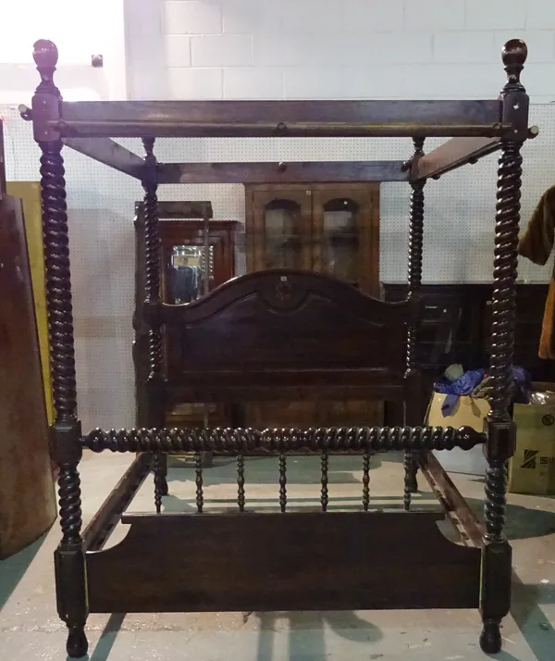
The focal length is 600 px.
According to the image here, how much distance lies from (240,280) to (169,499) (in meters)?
1.11

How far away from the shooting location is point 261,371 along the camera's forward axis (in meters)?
2.82

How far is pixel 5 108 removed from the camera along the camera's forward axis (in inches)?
139

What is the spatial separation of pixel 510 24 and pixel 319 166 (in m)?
1.77

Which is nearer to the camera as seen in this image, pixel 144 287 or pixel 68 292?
pixel 68 292

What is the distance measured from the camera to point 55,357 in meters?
1.69

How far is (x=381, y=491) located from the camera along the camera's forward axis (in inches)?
117

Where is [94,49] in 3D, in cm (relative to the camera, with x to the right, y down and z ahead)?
(-106, -163, 346)

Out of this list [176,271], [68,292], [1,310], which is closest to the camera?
[68,292]

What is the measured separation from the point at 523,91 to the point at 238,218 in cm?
227

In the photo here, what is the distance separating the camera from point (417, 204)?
9.09ft

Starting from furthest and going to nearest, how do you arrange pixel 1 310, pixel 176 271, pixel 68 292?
pixel 176 271, pixel 1 310, pixel 68 292

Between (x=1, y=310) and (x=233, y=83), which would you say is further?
(x=233, y=83)

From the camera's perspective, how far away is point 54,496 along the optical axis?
105 inches

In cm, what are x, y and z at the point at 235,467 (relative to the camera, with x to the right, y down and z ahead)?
(-24, 76, 333)

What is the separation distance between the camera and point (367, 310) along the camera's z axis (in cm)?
278

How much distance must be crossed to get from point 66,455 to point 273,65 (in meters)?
2.71

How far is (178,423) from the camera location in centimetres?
351

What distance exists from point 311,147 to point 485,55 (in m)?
1.14

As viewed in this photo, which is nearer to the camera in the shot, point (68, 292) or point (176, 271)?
point (68, 292)

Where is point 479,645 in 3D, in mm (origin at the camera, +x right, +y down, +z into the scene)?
(621, 968, 1830)

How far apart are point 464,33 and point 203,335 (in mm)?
2387

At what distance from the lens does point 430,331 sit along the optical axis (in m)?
3.51
